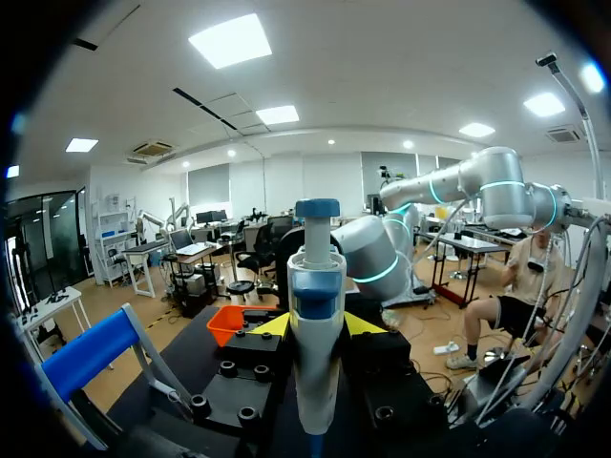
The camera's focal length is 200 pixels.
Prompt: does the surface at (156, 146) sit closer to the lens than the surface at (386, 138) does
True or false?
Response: true

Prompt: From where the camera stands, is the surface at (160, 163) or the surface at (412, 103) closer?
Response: Pretty sure it's the surface at (412, 103).

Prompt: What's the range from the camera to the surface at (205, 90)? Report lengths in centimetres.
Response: Roughly 160 centimetres from the viewpoint.

